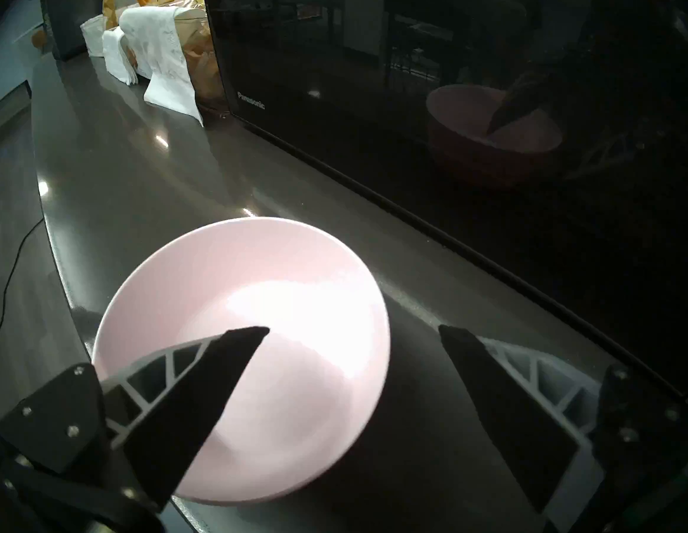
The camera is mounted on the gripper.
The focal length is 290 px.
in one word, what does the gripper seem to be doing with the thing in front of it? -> grasping
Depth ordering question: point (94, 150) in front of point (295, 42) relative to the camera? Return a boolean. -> False
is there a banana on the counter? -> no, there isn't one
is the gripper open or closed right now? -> it's open
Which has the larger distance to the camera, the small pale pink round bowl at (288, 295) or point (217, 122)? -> Point (217, 122)
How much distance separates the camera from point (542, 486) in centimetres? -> Roughly 5.4 cm
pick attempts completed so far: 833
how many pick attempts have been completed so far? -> 833 pick attempts have been completed so far.
